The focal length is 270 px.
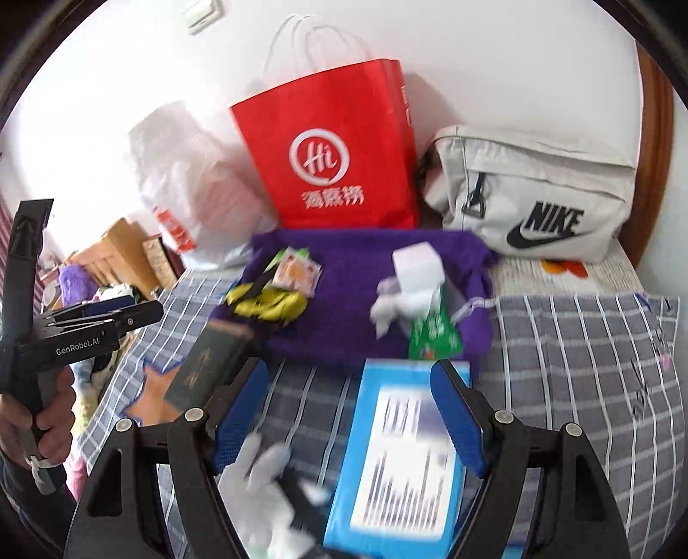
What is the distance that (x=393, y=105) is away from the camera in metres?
0.25

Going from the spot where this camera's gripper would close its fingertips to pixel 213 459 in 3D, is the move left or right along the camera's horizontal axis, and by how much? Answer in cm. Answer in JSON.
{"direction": "left", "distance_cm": 4.0}

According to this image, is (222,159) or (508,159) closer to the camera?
(508,159)

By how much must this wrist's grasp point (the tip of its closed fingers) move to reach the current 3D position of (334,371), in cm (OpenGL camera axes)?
(-1.6, -4.8, -14.5)

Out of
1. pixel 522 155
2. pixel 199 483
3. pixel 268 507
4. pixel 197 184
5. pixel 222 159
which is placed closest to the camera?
pixel 199 483

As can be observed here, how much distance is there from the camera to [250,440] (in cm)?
22.7

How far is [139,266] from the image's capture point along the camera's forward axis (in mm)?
747

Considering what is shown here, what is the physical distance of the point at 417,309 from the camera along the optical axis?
0.904 ft

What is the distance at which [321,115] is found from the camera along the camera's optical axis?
277mm

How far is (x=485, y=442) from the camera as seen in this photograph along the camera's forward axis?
6.2 cm

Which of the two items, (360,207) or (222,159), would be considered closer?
(360,207)

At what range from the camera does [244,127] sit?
12.17 inches

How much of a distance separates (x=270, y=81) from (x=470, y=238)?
0.42 meters

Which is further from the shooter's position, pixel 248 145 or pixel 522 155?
pixel 248 145

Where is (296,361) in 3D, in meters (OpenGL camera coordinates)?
(-0.060, -0.079, -0.291)

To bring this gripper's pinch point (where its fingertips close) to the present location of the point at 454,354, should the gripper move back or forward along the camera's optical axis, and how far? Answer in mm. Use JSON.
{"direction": "forward", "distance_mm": 104}

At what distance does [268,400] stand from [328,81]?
378mm

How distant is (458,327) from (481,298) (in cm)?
3.9

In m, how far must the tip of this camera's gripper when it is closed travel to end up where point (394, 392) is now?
0.08

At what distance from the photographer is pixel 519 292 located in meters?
0.29

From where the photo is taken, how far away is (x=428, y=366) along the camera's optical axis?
201 mm

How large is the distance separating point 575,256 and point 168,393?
0.56m

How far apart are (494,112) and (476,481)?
18.91 inches

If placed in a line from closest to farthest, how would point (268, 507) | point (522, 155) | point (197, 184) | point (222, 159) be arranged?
point (268, 507) → point (522, 155) → point (197, 184) → point (222, 159)

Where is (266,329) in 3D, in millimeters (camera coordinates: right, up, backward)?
(-94, -41, -290)

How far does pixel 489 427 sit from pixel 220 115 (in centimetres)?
59.1

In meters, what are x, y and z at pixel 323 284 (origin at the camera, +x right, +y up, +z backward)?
(-0.036, 0.012, -0.374)
